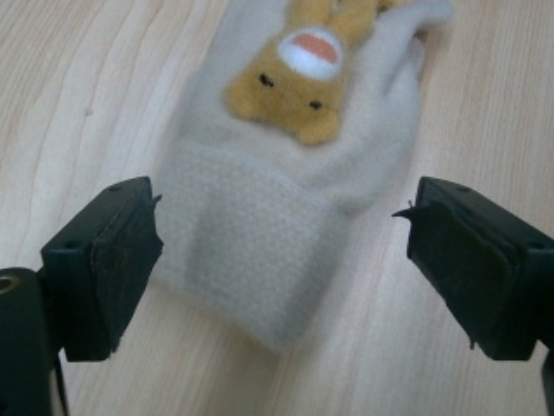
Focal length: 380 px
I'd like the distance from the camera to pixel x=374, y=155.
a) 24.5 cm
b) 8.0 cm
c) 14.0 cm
c
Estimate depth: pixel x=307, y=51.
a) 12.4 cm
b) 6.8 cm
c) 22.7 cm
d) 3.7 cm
a
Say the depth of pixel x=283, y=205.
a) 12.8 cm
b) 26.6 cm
a
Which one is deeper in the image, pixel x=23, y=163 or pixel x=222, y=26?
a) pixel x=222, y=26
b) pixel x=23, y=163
a
